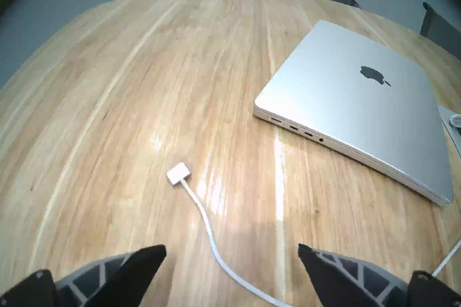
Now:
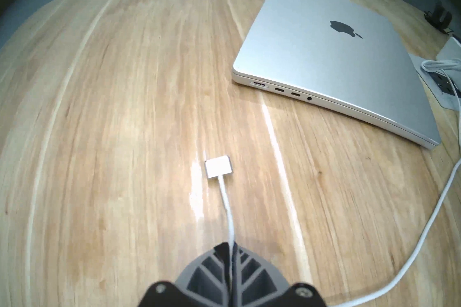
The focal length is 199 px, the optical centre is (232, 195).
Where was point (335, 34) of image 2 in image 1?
[363, 80]
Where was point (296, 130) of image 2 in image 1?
[302, 168]
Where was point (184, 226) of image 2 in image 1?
[179, 236]
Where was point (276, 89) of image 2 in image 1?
[290, 126]
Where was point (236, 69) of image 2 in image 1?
[256, 104]
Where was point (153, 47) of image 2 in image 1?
[191, 72]
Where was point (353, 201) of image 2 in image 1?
[345, 245]
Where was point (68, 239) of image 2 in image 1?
[79, 225]
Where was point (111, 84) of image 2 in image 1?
[148, 100]
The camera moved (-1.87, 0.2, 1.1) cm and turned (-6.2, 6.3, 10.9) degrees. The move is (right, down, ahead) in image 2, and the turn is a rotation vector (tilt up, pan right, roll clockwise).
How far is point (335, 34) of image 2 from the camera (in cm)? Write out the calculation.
In image 1: (363, 80)
Lens distortion: too large to triangulate
Estimated depth ≈ 20.6 cm
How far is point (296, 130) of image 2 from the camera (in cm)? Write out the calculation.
In image 1: (302, 168)
Lens distortion: small
With the camera's turn undone = (302, 168) rotated by (6.2, -6.3, -10.9) degrees = (271, 136)
Parallax in x = 271 - 296 = -25 px
Pixels from centre = 271 - 232 = 39 px
Depth = (focal length * move right - pixels from centre * move ahead) / parallax = (199 * (-1.87) - 39 * 1.1) / (-25) = (-372.13 - 42.9) / (-25) = -415.03 / (-25) = 16.6 cm
